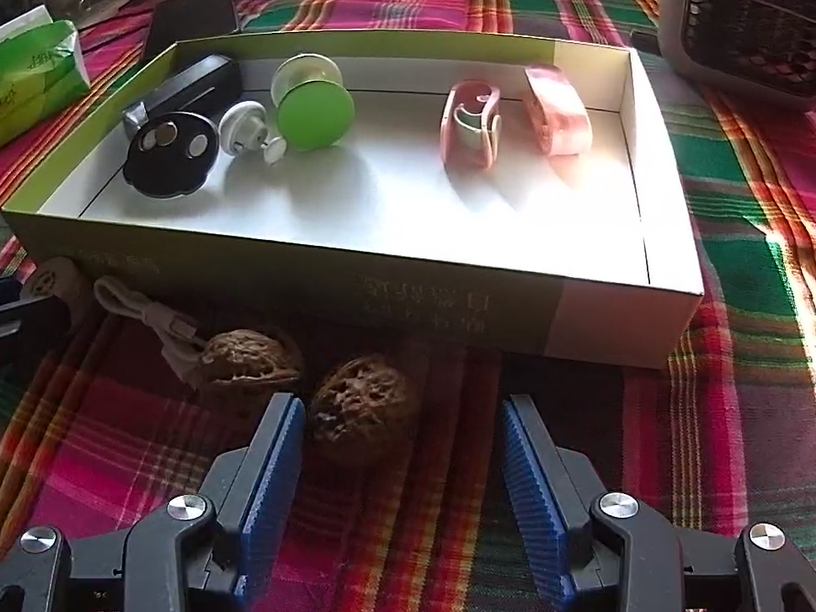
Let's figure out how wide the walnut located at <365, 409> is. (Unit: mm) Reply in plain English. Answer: Probably around 27 mm.
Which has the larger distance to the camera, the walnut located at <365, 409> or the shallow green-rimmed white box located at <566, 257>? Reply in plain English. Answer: The shallow green-rimmed white box sits farther back.
